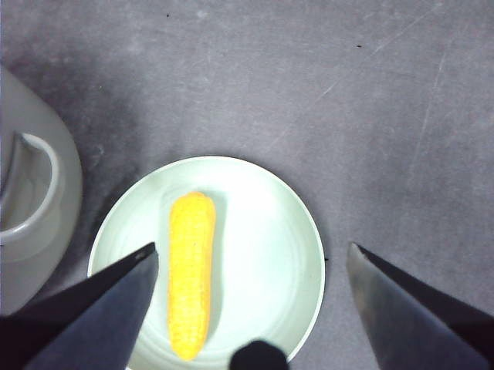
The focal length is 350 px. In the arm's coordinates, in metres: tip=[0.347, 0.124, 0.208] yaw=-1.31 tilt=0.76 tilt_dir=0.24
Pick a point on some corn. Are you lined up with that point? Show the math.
Corn: at (191, 273)
Where the gripper would land if lowered straight down: (246, 295)
Gap right in the image ≈ -0.045 m
Gap up in the image ≈ 0.013 m
Image right, in the arm's axes = (cos(yaw), sin(yaw)) = (cos(-1.31), sin(-1.31)) = (0.258, -0.966)
Image up, in the arm's axes = (-sin(yaw), cos(yaw)) = (0.966, 0.258)
Move = gap right × image right + gap up × image up = -0.045 × (0.258, -0.966) + 0.013 × (0.966, 0.258) = (0.001, 0.047) m
Target = tip + move = (0.347, 0.124) + (0.001, 0.047) = (0.348, 0.171) m
Length of the move = √(0.001² + 0.047²) = 0.047 m
Lined up (within 0.02 m)? 0.047 ≥ 0.02, so no
